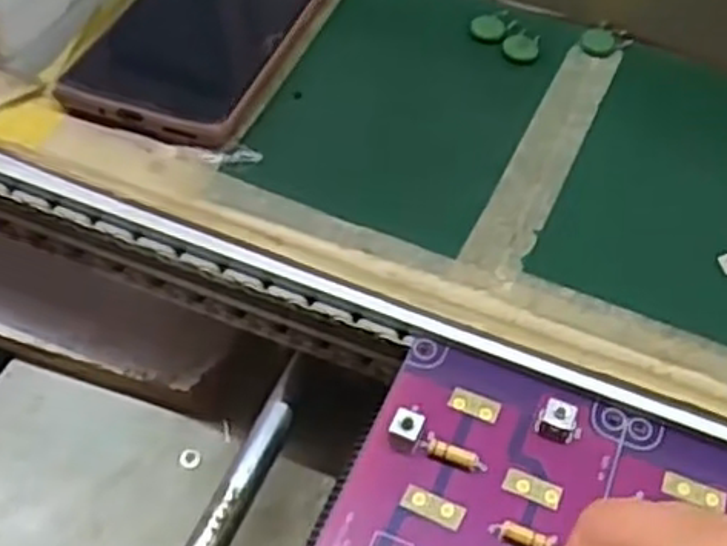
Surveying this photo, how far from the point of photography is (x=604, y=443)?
318 mm

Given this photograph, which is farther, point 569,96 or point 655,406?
point 569,96

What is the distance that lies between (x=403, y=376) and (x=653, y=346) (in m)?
0.092

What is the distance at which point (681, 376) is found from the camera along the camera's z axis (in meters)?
0.318

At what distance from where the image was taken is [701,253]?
35.9 centimetres

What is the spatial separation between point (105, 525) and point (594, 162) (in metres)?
0.267

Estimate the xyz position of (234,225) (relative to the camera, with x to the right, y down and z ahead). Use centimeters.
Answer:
(-5.0, -1.9, 36.2)

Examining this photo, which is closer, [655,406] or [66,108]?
[655,406]

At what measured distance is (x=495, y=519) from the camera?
0.301 m

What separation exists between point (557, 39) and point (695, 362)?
192 millimetres

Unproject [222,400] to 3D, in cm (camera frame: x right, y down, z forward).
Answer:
(-6.6, 6.0, 44.1)

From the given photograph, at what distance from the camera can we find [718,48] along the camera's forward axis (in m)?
0.428

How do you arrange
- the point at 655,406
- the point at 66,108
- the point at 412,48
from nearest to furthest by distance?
the point at 655,406 → the point at 66,108 → the point at 412,48

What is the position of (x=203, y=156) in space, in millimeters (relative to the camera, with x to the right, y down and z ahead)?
(-64, -48, 378)

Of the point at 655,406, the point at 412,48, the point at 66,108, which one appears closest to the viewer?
the point at 655,406

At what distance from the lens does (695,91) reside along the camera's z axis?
16.60 inches

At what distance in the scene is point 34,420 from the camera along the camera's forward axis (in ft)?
1.446

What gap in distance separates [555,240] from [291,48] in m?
0.156

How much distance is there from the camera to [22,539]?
0.411 m

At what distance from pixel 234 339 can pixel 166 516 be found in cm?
8.4

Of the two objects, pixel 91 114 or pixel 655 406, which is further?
pixel 91 114

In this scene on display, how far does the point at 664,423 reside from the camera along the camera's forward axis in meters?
0.322

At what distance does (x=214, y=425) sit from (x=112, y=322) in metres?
0.070
